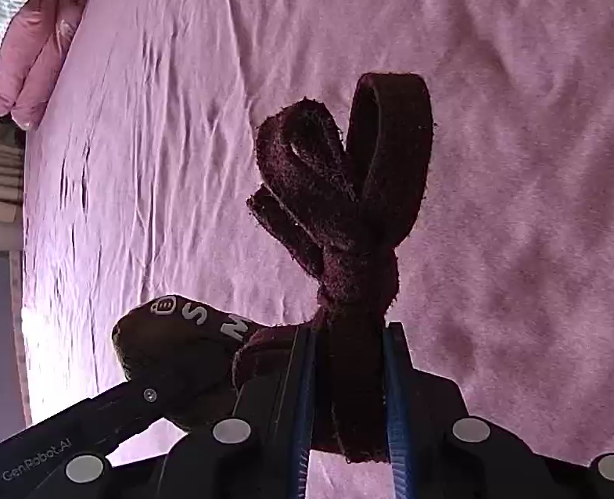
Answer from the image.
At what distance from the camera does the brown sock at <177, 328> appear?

Its depth is about 18.0 centimeters.

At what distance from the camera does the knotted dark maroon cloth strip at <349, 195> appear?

Its depth is about 11.5 centimeters.

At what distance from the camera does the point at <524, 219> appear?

Its depth is about 27.2 centimeters.

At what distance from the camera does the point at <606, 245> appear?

Its depth is about 23.2 centimeters.

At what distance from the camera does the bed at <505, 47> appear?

Its depth is about 28.7 centimeters.

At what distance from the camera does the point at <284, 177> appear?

Its depth is about 11.9 centimeters.

